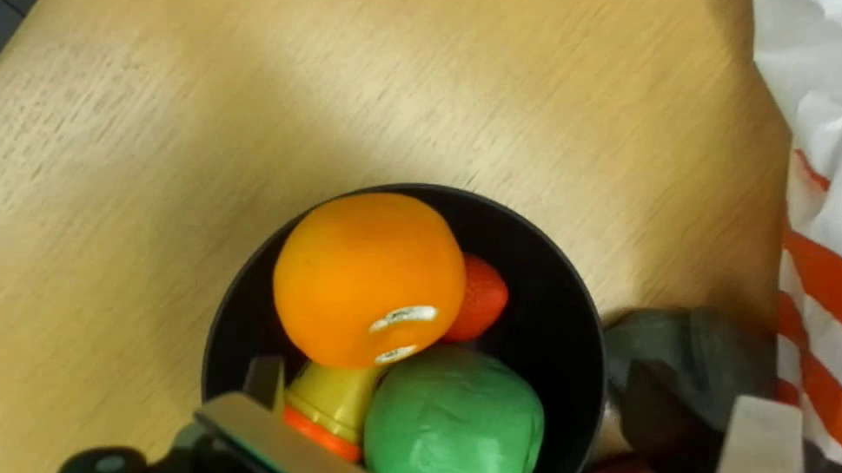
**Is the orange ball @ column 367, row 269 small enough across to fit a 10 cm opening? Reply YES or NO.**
YES

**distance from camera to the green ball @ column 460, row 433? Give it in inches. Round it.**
10 in from the camera.

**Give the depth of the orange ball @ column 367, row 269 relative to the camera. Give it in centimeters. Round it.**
Roughly 22 cm from the viewpoint.

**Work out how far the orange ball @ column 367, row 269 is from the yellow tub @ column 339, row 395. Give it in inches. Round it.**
Straight line: 3 in.

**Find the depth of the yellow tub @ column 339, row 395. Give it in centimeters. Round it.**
The camera is 29 cm from the yellow tub @ column 339, row 395.

